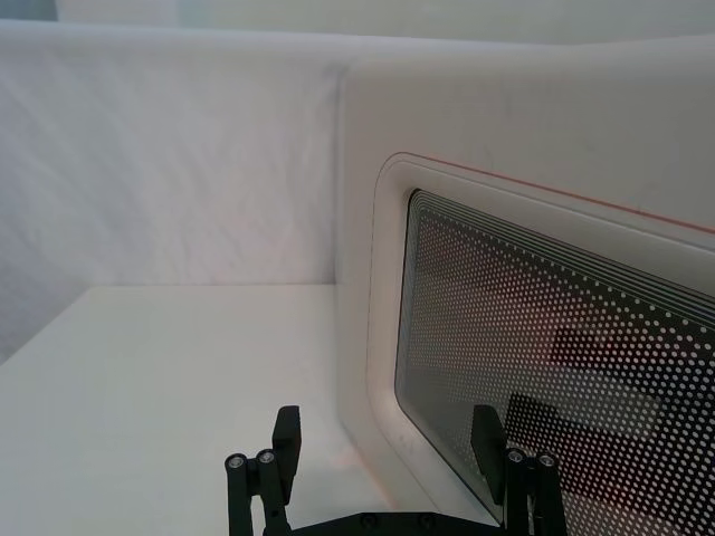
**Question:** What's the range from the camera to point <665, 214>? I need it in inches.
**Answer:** about 4.2 inches

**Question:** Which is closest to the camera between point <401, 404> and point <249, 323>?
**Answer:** point <401, 404>

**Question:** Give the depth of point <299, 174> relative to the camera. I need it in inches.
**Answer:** about 20.6 inches

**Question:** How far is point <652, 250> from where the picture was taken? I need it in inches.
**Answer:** about 4.4 inches

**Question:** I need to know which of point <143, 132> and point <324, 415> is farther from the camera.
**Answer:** point <143, 132>

